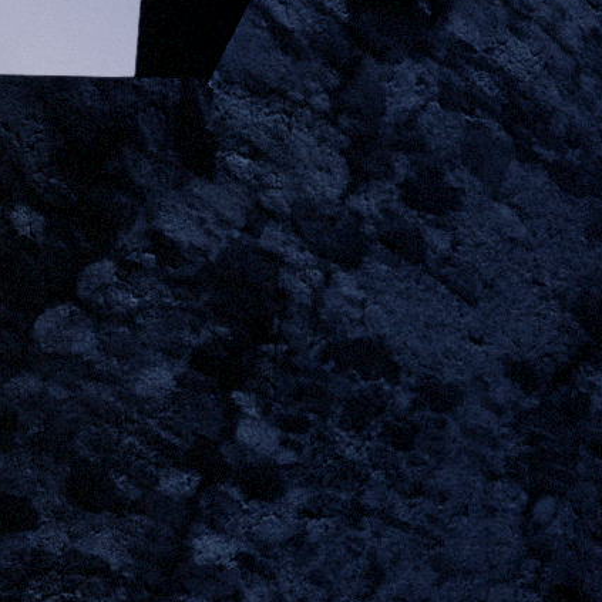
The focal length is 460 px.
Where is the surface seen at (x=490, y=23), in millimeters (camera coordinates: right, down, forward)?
(811, -1202, 2240)

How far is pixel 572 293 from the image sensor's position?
2283 mm

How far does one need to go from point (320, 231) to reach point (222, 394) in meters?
0.72

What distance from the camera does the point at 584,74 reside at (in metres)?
2.46

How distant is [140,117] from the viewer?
54.2 inches

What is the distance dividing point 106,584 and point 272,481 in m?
0.63

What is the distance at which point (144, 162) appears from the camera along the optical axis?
4.69 ft

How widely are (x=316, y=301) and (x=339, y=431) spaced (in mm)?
502

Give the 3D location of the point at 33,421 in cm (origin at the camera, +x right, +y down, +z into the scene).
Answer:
(-82, 37, 128)

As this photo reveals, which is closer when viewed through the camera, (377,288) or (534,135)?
(377,288)

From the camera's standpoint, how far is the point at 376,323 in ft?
6.01

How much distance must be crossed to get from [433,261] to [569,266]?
2.51ft

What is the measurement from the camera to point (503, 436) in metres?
2.02

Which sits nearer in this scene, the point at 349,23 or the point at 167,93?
the point at 167,93

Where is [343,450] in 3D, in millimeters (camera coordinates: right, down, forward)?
(156, 572, 1710)

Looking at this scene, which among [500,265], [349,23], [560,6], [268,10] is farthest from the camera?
[560,6]

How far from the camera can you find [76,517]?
51.2 inches

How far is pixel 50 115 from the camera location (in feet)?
3.80

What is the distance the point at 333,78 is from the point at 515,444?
169cm

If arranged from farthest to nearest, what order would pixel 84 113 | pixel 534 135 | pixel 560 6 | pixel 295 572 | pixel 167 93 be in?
pixel 560 6, pixel 534 135, pixel 295 572, pixel 167 93, pixel 84 113

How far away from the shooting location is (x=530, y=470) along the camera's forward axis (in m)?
2.06

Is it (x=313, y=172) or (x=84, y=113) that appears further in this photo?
(x=313, y=172)

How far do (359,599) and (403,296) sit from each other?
1182 millimetres
